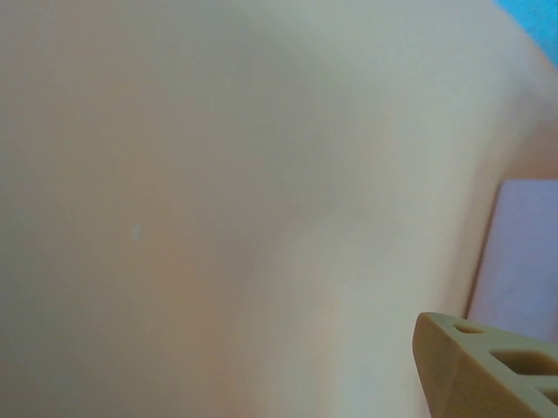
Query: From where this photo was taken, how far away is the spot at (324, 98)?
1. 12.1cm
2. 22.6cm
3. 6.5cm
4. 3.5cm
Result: 1
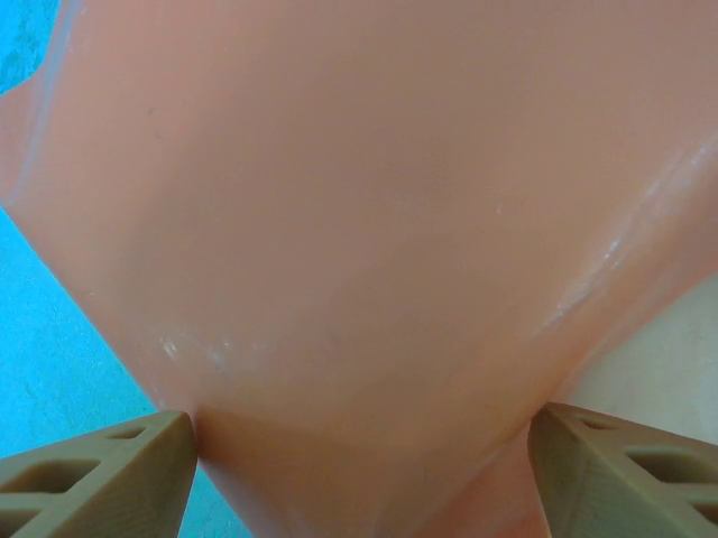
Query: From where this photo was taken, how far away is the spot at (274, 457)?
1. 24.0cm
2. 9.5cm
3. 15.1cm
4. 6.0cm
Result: 2
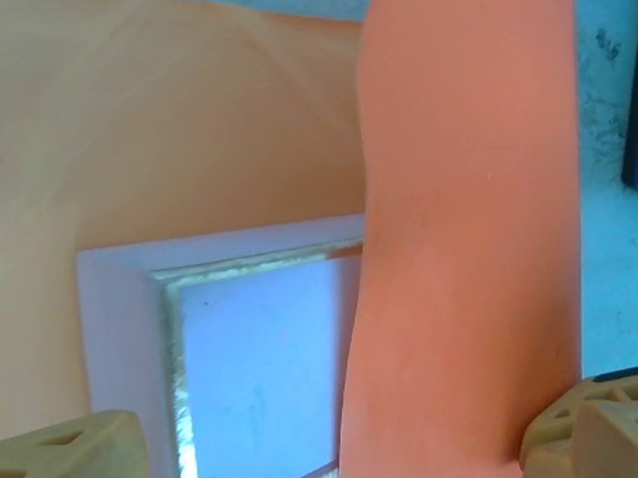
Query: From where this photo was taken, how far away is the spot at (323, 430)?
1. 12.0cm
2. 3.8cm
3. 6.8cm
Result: 1
